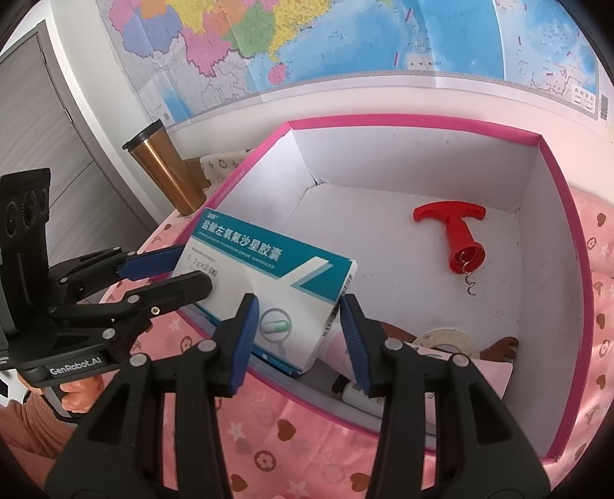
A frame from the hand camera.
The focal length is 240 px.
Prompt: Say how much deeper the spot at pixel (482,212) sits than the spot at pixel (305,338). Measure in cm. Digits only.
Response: 7.8

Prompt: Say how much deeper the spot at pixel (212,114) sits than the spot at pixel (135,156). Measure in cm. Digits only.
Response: 6.3

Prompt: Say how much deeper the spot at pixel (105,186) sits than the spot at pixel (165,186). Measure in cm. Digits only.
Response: 58.0

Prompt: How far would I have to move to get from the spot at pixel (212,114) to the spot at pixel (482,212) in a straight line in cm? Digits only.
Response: 45.8

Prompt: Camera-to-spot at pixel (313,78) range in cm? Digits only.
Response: 23.9

